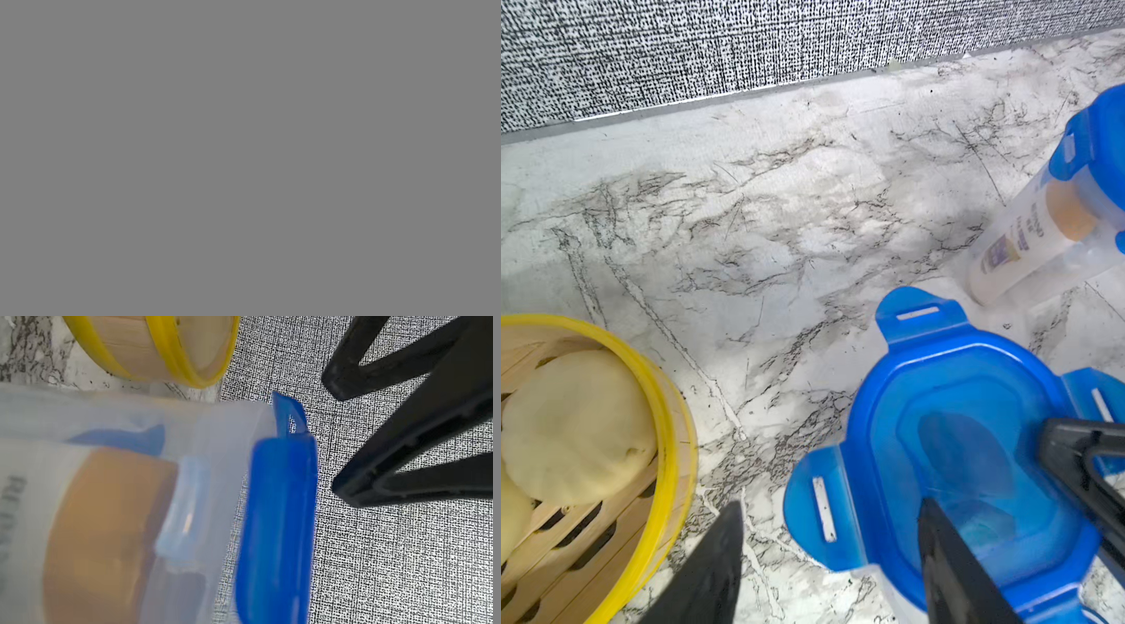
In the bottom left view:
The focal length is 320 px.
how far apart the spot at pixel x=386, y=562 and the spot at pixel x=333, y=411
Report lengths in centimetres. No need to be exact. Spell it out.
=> twenty-four centimetres
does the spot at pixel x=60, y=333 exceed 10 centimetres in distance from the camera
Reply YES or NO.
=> YES
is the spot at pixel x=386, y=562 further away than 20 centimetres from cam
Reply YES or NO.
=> YES
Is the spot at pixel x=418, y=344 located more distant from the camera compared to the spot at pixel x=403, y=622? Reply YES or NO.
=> NO
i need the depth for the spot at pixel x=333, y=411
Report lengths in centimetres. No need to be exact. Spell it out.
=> fifty-four centimetres
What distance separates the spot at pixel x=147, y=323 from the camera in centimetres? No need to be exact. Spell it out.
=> nineteen centimetres
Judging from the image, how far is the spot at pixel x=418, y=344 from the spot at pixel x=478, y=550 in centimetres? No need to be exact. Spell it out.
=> forty-five centimetres
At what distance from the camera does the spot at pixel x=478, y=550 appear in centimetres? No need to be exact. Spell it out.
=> forty-three centimetres
